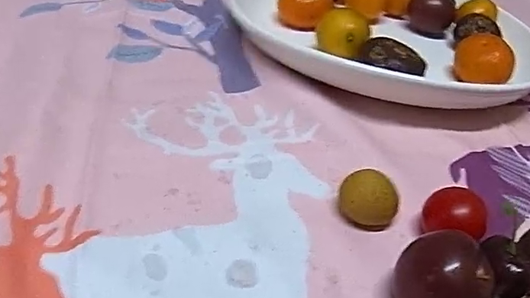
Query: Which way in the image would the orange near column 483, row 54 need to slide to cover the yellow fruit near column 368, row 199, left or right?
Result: left
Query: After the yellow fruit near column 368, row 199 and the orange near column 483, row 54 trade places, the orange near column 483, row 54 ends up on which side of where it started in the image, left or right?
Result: left
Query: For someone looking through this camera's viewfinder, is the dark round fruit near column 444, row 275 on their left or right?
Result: right
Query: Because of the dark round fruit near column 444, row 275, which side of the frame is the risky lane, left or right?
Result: right
